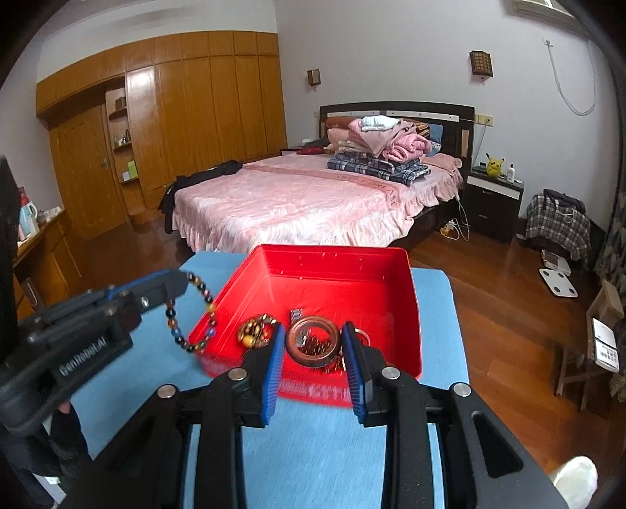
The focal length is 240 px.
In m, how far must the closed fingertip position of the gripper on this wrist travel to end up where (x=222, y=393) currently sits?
0.071

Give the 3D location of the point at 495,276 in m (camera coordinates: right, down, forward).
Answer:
(1.100, 0.054, 1.142)

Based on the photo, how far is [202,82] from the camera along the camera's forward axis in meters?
2.208

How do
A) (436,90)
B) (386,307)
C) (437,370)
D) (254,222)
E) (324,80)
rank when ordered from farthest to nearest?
(324,80) > (436,90) > (254,222) > (386,307) > (437,370)

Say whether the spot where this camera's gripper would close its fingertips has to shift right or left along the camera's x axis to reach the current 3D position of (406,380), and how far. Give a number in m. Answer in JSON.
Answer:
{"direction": "right", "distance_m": 0.030}

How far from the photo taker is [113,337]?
6.9 centimetres

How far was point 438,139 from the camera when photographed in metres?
1.707

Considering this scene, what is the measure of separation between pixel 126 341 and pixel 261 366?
6.0cm

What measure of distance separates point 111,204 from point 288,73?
3206mm

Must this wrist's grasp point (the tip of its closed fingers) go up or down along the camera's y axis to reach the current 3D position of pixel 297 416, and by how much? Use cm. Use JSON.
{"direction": "down", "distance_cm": 12.2}

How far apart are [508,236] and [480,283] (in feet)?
2.317

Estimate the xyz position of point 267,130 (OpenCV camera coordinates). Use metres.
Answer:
(-0.684, -2.076, 3.183)

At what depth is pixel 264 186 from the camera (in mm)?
1218

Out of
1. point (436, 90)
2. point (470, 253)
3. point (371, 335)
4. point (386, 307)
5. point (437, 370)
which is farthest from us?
point (436, 90)

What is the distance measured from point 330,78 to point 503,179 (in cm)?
232.8

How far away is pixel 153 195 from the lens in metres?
2.469

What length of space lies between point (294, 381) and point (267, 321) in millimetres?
130

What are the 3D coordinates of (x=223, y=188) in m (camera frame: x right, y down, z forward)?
(-0.532, -0.466, 1.304)

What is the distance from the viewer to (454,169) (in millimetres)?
1621

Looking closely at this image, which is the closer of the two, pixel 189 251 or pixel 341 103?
pixel 189 251

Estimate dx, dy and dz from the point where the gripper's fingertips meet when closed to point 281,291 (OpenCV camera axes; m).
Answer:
(-0.054, 0.005, 0.271)

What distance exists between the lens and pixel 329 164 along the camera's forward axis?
147.2 centimetres

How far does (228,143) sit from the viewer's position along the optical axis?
2.889 meters

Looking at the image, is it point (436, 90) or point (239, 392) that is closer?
point (239, 392)

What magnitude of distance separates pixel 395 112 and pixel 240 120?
83.12 inches

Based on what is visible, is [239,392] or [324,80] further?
[324,80]

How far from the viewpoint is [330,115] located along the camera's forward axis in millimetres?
2607
